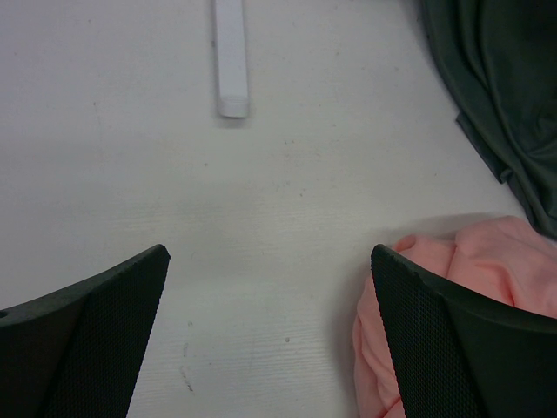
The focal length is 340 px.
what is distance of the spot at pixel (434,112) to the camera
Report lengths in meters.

About 0.406 m

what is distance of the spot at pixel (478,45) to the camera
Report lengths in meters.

About 0.415 m

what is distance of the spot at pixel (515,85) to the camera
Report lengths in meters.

About 0.409 m

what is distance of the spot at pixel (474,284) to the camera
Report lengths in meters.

About 0.279 m

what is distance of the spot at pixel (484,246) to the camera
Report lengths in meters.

About 0.302 m

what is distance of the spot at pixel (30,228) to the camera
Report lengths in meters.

About 0.302 m

